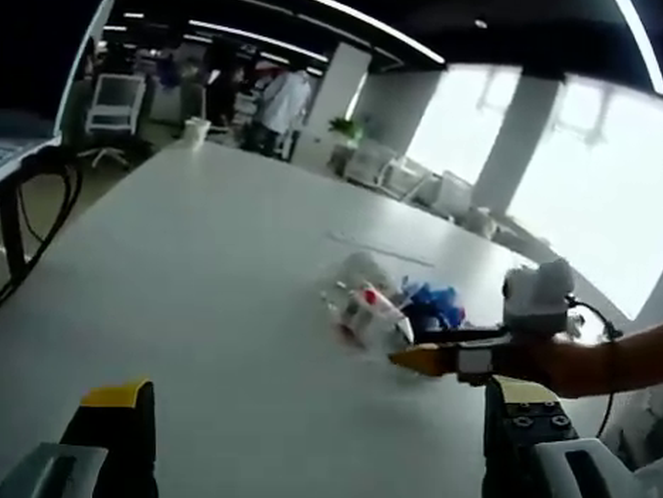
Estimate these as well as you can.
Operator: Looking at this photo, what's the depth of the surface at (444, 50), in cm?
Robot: Roughly 376.6 cm
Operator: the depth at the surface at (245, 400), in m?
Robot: Roughly 0.223 m
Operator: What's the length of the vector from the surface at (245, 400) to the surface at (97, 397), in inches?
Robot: Roughly 6.8 in
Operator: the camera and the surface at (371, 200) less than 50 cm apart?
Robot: No
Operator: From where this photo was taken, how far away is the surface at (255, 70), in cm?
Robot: Roughly 281.8 cm
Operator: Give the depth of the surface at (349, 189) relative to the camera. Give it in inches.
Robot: Roughly 44.2 in
